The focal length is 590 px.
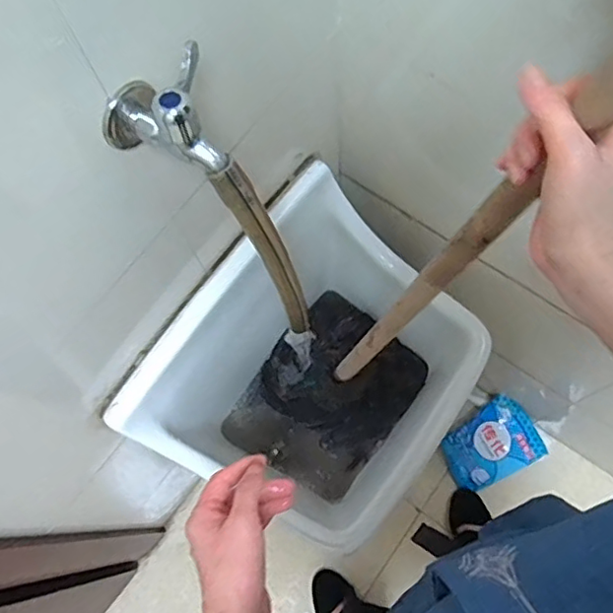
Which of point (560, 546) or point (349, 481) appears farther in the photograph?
point (349, 481)

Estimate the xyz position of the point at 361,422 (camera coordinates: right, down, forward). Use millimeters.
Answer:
(92, 195, 982)

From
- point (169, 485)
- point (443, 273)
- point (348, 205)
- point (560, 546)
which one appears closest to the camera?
point (560, 546)

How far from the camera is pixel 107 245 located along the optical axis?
4.305 feet

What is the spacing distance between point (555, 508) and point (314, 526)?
34.9cm

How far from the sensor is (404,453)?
33.90 inches

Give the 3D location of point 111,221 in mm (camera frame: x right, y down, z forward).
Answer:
(-415, -181, 1299)

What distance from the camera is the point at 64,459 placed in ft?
3.845

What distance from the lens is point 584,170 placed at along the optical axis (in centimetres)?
31.3

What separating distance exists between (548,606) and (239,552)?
24.0cm

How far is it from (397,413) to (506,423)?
42.6 cm

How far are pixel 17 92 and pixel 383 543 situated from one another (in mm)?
1125

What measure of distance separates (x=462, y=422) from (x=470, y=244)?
923 mm

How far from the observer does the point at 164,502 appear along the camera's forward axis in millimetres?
1256

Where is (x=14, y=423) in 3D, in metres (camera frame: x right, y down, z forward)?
(-0.538, 0.217, 1.116)

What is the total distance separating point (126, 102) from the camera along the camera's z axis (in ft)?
1.517

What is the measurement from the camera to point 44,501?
1098mm

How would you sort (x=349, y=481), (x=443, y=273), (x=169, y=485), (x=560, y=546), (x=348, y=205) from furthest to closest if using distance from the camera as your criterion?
(x=169, y=485) → (x=349, y=481) → (x=348, y=205) → (x=443, y=273) → (x=560, y=546)

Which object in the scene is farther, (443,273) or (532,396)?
(532,396)

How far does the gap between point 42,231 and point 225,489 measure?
3.051 feet

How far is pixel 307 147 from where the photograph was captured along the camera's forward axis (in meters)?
0.848

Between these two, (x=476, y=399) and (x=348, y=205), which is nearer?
(x=348, y=205)

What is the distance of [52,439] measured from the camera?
3.836ft
